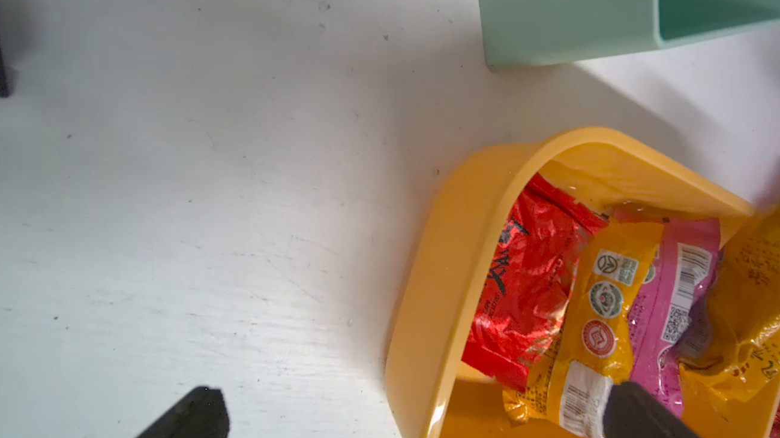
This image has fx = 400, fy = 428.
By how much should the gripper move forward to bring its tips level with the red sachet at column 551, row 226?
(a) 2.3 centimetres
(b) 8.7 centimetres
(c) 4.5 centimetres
b
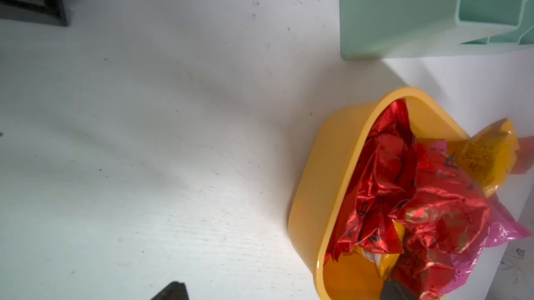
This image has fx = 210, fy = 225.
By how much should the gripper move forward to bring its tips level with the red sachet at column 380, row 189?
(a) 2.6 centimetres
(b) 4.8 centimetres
b
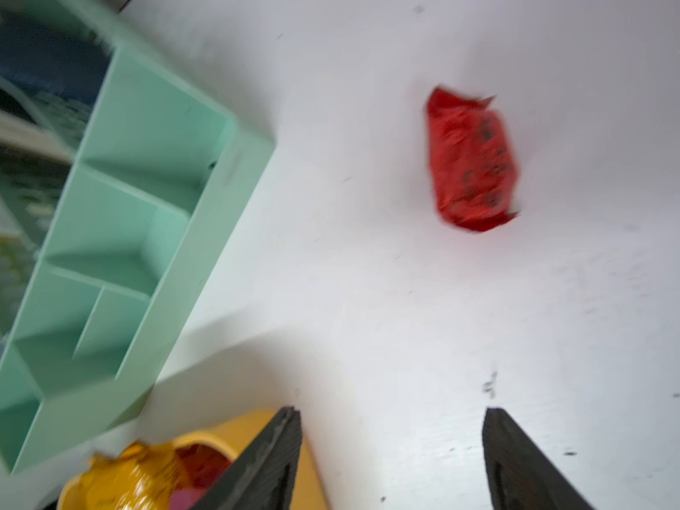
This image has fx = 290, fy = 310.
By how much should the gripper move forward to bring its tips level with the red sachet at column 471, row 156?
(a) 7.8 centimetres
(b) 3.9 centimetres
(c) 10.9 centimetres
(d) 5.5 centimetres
c
